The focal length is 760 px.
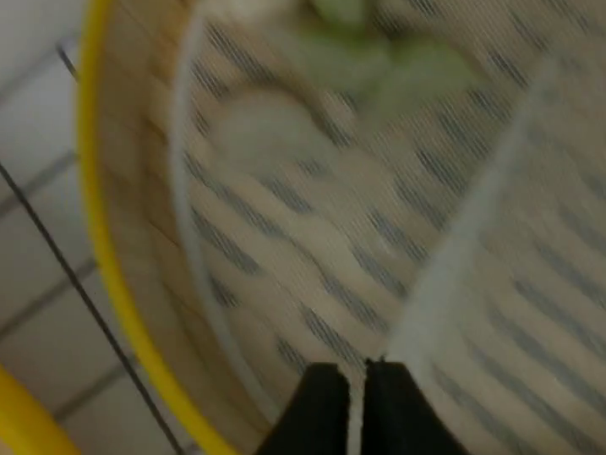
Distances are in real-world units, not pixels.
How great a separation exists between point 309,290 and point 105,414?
0.307 feet

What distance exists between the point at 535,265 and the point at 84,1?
0.637ft

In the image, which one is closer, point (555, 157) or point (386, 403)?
point (386, 403)

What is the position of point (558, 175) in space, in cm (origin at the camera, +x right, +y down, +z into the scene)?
(8.5, -1.7, 24.9)

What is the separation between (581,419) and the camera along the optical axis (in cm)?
23.3

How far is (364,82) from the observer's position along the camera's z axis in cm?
26.5

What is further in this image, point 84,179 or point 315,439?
point 84,179

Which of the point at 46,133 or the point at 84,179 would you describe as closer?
the point at 84,179

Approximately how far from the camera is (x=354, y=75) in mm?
265

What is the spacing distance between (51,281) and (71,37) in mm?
97

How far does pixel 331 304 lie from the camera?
0.852 ft

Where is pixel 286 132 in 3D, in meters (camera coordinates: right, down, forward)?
(-0.006, -0.034, 0.272)

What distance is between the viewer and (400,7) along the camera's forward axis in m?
0.277

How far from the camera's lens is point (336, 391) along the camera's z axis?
0.335 feet

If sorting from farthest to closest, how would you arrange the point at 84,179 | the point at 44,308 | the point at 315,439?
the point at 44,308 > the point at 84,179 > the point at 315,439

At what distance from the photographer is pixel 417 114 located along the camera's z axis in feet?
0.862

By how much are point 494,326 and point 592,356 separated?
0.031 metres

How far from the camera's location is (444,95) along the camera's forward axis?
261mm

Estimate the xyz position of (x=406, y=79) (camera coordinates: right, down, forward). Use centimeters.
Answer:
(3.6, -5.1, 26.2)

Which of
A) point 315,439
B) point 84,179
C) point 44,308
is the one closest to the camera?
point 315,439

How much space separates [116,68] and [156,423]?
0.129 metres

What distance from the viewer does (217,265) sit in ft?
0.886

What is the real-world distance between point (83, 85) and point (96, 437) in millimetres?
130
